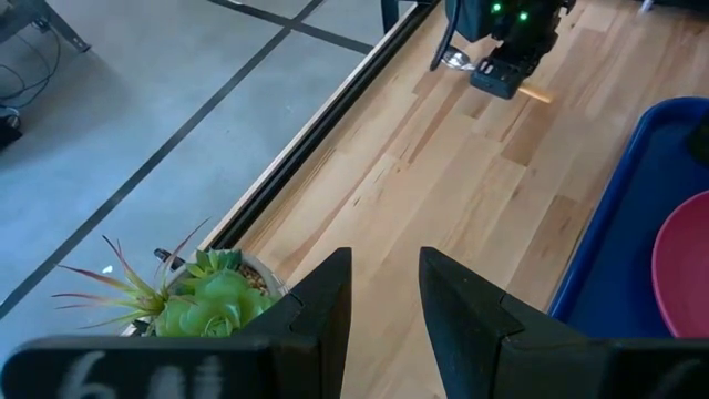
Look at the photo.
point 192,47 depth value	2.221 m.
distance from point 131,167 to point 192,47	0.898 m.
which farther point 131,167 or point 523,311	Point 131,167.
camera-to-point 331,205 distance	0.493 m.
